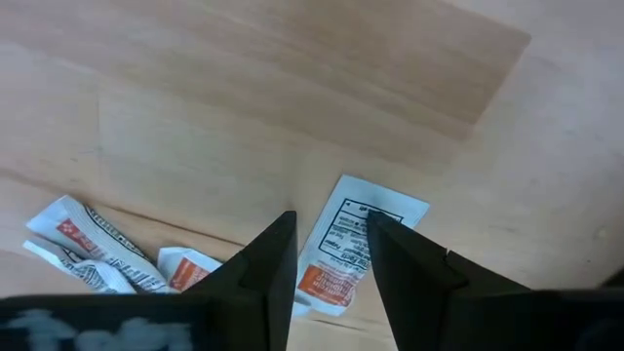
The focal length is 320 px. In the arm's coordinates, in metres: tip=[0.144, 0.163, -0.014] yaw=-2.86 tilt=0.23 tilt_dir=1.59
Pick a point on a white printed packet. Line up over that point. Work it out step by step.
White printed packet: at (334, 257)
Where the gripper would land: (341, 224)
Gap right in the image ≈ -0.002 m
Gap up in the image ≈ -0.016 m
Image right, in the arm's axes = (cos(yaw), sin(yaw)) = (cos(-2.86), sin(-2.86)) = (-0.961, -0.278)
Image up, in the arm's axes = (-sin(yaw), cos(yaw)) = (0.278, -0.961)
Move = gap right × image right + gap up × image up = -0.002 × (-0.961, -0.278) + (-0.016) × (0.278, -0.961) = (-0.003, 0.016) m
Target = tip + move = (0.144, 0.163) + (-0.003, 0.016) = (0.141, 0.179) m
Distance to move = √((-0.003)² + 0.016²) = 0.016 m
Lined up before moving (within 0.02 m)? 0.016 < 0.02, so yes
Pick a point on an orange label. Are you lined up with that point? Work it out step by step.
Orange label: at (324, 286)
Where the gripper would land: (341, 224)
Gap right in the image ≈ -0.005 m
Gap up in the image ≈ -0.033 m
Image right, in the arm's axes = (cos(yaw), sin(yaw)) = (cos(-2.86), sin(-2.86)) = (-0.961, -0.278)
Image up, in the arm's axes = (-sin(yaw), cos(yaw)) = (0.278, -0.961)
Move = gap right × image right + gap up × image up = -0.005 × (-0.961, -0.278) + (-0.033) × (0.278, -0.961) = (-0.004, 0.033) m
Target = tip + move = (0.144, 0.163) + (-0.004, 0.033) = (0.140, 0.196) m
Distance to move = √((-0.004)² + 0.033²) = 0.033 m
Lined up (within 0.02 m)? 0.033 ≥ 0.02, so no
